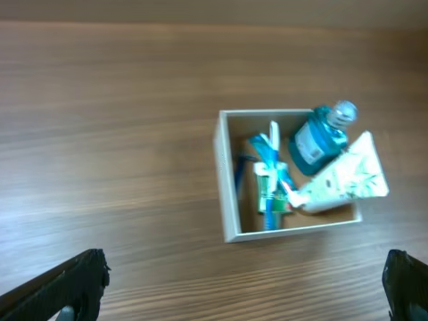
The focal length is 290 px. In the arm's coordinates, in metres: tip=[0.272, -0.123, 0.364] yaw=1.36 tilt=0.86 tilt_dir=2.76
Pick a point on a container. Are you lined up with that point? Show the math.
Container: at (228, 182)
Going straight down, the gripper lands at: (198, 275)
Gap right in the picture ≈ 0.029 m
Gap up in the picture ≈ 0.119 m
Picture right, in the arm's axes = (cos(yaw), sin(yaw)) = (cos(1.36), sin(1.36)) = (0.209, 0.978)
Picture up, in the arm's axes = (-sin(yaw), cos(yaw)) = (-0.978, 0.209)
Move = gap right * picture right + gap up * picture up = 0.029 * (0.209, 0.978) + 0.119 * (-0.978, 0.209) = (-0.110, 0.053) m
Target = tip + move = (0.272, -0.123) + (-0.110, 0.053) = (0.162, -0.070) m
Distance to move = sqrt((-0.110)^2 + 0.053^2) = 0.122 m
Lined up (within 0.02 m)? 0.122 >= 0.02, so no
